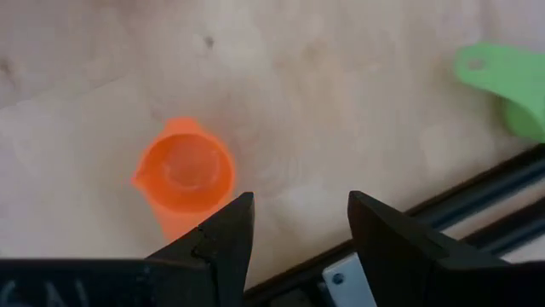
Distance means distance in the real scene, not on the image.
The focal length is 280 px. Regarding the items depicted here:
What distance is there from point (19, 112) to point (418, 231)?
0.766ft

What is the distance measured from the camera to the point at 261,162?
21.2 centimetres

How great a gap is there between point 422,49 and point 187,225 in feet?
0.723

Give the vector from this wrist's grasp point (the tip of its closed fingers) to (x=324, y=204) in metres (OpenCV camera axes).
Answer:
(0.030, 0.023, 0.119)

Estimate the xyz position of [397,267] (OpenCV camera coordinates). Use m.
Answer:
(0.032, 0.030, 0.072)

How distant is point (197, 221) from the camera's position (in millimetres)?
182

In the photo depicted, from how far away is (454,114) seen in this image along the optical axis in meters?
0.233

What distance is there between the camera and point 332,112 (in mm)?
214

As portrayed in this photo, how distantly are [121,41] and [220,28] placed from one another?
2.55 inches

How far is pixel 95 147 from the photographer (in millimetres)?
189

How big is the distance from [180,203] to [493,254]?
0.274 metres

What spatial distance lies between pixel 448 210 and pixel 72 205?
0.962ft

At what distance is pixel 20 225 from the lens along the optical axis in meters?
0.190

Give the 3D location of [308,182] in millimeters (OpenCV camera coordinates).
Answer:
(27, 23, 222)

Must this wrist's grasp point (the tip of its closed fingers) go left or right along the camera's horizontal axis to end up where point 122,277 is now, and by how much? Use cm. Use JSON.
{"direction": "left", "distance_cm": 3.0}

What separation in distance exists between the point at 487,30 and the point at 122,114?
11.41 inches

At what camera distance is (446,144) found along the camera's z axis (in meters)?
0.237

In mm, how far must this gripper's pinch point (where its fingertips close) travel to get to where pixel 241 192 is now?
111

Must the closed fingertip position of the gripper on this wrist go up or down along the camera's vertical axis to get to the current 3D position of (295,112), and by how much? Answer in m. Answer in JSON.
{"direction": "up", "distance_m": 0.050}

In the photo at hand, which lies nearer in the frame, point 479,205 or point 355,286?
point 355,286

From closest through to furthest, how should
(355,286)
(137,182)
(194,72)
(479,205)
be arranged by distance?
1. (137,182)
2. (194,72)
3. (355,286)
4. (479,205)

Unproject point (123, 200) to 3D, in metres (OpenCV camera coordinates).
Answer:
(-0.111, 0.034, 0.199)

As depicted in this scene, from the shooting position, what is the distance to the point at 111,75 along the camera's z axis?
0.598 feet

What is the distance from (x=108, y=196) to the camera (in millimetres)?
197

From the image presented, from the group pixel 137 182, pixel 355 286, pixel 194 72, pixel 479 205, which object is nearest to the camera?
pixel 137 182

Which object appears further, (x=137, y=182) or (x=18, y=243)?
(x=18, y=243)
